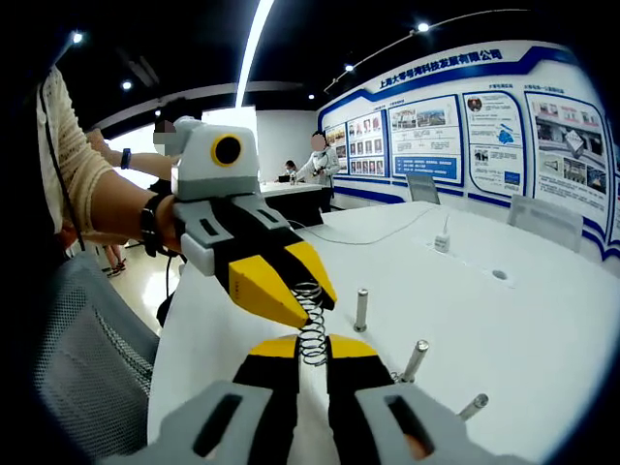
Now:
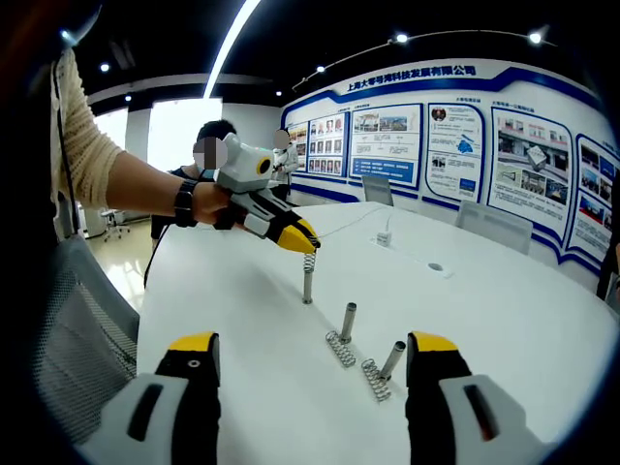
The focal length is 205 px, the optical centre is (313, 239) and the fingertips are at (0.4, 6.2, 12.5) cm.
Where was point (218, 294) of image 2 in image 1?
[251, 322]
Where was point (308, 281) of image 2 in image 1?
[362, 305]
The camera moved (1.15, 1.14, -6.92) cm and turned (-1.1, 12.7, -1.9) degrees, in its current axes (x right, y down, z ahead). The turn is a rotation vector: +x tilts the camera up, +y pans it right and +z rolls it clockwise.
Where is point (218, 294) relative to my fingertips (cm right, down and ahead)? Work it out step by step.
Match in image 1: (251, 322)
Lens distortion: too large to triangulate
Depth ≈ 30.6 cm
Right of the camera ≈ -15.9 cm
Down from the camera ≈ 9.2 cm
Offset = (right, down, depth) − fingertips = (-15.9, 9.2, 30.6) − (0.4, 6.2, 12.5) = (-16.3, 3.0, 18.1) cm
Is that point where the fingertips would close? no
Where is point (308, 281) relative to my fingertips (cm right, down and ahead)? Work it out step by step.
Match in image 1: (362, 305)
Lens distortion: too large to triangulate
Depth ≈ 29.2 cm
Right of the camera = (x − centre x) × depth ÷ focal length = (308 − 313) × 29.2 ÷ 205 = -0.7 cm
Down from the camera = (y − centre y) × depth ÷ focal length = (281 − 239) × 29.2 ÷ 205 = 6.0 cm
Offset = (right, down, depth) − fingertips = (-0.7, 6.0, 29.2) − (0.4, 6.2, 12.5) = (-1.1, -0.2, 16.7) cm
Is that point where the fingertips would close? no
